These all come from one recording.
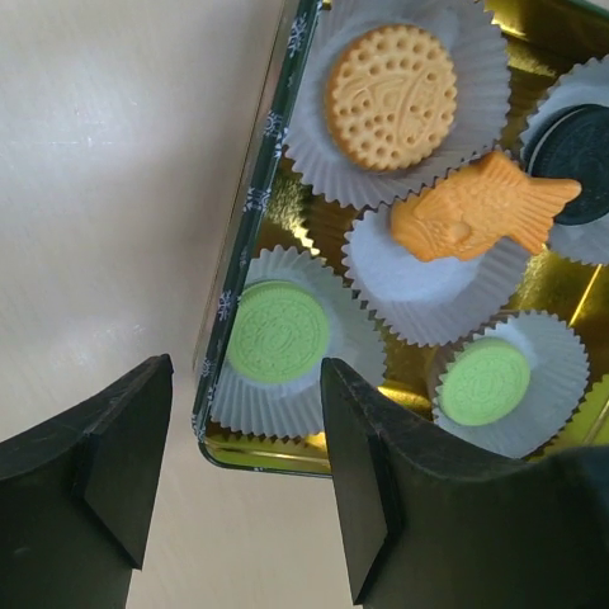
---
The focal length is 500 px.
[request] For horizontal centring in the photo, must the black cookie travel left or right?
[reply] left
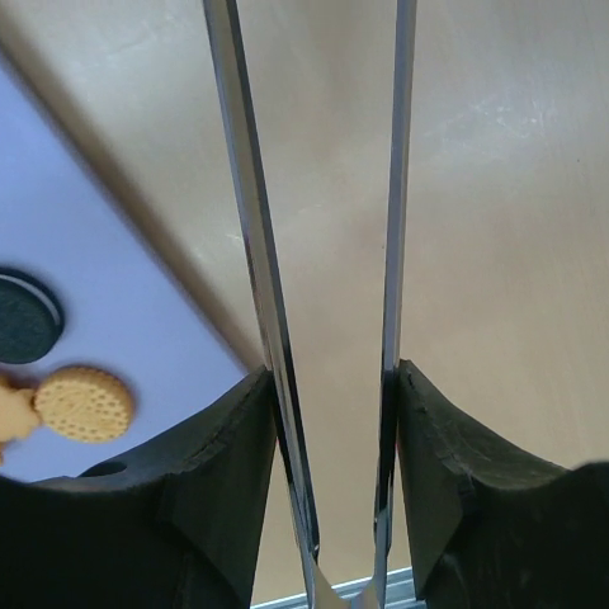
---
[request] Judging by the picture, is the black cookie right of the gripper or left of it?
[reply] left
